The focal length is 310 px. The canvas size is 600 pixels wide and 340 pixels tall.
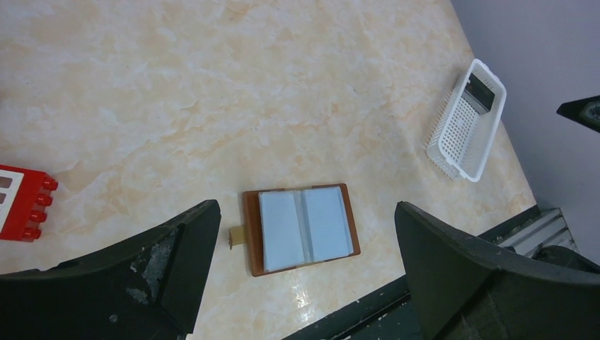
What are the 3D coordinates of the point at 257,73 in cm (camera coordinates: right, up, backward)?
(-6.9, 14.1, -44.6)

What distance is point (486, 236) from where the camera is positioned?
56.6cm

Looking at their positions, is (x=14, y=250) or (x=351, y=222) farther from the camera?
(x=351, y=222)

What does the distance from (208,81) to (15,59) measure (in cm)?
19.9

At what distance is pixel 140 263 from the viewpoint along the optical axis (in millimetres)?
80

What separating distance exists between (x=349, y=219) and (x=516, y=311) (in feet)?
1.246

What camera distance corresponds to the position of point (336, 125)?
1.576ft

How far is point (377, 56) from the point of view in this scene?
562 millimetres

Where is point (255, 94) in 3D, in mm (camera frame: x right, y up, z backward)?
(-71, 107, -434)

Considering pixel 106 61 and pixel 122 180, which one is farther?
pixel 106 61

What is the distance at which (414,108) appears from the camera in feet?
1.855

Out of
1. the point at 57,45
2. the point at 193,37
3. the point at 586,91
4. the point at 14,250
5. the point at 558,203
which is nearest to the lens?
the point at 14,250

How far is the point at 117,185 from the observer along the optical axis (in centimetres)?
33.3

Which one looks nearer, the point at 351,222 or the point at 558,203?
the point at 351,222

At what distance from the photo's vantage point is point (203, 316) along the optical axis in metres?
0.336

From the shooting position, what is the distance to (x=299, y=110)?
45.9cm

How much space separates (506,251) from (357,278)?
0.363 meters

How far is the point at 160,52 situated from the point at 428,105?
466 millimetres

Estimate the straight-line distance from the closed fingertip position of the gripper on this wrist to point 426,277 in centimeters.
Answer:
6.2

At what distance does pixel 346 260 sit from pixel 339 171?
12.8 cm

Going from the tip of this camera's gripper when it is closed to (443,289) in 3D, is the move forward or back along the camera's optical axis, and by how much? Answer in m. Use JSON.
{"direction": "back", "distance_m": 0.053}

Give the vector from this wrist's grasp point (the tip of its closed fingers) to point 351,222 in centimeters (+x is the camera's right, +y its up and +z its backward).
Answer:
(6.6, -5.5, -29.0)

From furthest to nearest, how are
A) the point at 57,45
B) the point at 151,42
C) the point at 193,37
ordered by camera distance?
the point at 193,37
the point at 151,42
the point at 57,45

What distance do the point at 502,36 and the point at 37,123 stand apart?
2.785 feet

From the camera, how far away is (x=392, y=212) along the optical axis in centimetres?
48.2

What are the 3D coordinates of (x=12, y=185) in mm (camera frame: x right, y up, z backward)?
(-262, -14, -271)

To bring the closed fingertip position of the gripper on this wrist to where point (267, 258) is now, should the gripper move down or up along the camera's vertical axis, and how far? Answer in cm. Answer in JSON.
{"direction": "down", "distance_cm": 8.4}
